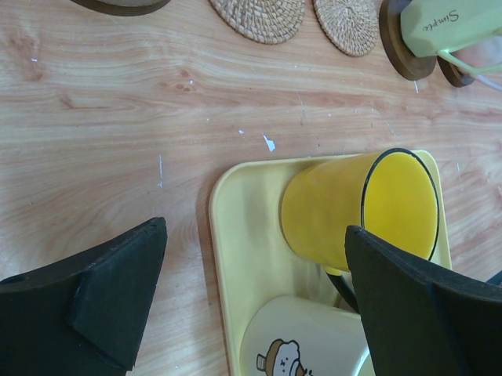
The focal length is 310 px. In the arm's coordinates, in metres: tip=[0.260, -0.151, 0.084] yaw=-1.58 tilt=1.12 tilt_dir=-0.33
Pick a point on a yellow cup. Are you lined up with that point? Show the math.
Yellow cup: pixel (354, 207)
Where the gripper would land if lowered straight down: (196, 230)
Offset right in the image ≈ 0.067 m
Offset up in the image ≈ 0.015 m
Image right, in the arm's axes = (cos(yaw), sin(yaw)) = (cos(-1.58), sin(-1.58)) = (-0.009, -1.000)
Image up, in the arm's axes = (-sin(yaw), cos(yaw)) = (1.000, -0.009)
Move = offset right × image right + offset up × image up = 0.067 × (-0.009, -1.000) + 0.015 × (1.000, -0.009) = (0.014, -0.067) m
New position = tip + move = (0.260, -0.151) + (0.014, -0.067) = (0.274, -0.218) m
Distance to move = √(0.014² + (-0.067)²) = 0.068 m
Lined up (within 0.02 m)? 0.068 ≥ 0.02, so no
